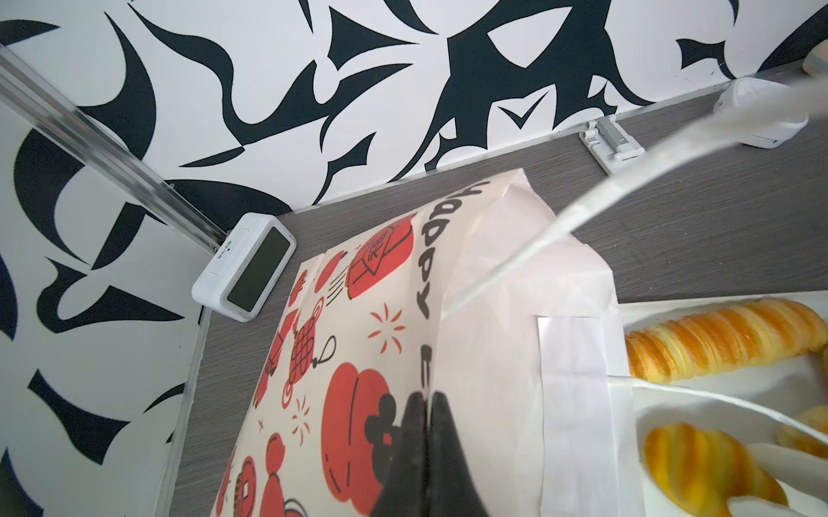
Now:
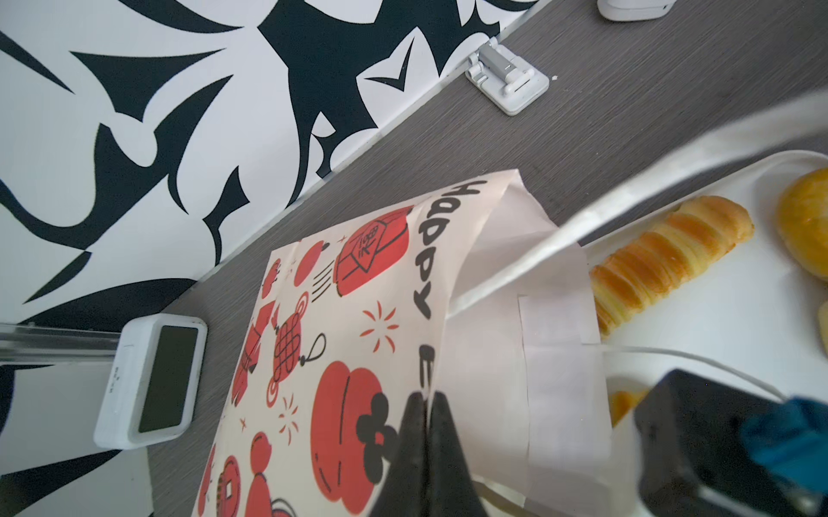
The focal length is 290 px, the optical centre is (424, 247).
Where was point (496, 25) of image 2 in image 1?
[614, 108]
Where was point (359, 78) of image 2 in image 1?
[493, 104]
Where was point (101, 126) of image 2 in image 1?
[313, 61]
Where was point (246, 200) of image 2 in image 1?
[364, 162]
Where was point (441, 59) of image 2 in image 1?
[560, 116]
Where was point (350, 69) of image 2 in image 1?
[491, 95]
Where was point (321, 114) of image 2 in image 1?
[453, 120]
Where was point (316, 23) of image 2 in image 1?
[487, 51]
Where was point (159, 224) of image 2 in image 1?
[298, 150]
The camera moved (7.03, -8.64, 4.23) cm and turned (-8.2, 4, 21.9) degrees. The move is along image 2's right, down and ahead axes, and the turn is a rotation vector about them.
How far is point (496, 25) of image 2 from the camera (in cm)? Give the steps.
Same point in image 1: (614, 108)
Lens distortion: small, but non-square pixels can throw off triangulation
Depth ~ 45.0 cm
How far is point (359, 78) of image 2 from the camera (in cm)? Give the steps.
Same point in image 1: (493, 104)
Lens distortion: small, but non-square pixels can throw off triangulation
Depth ~ 39.5 cm
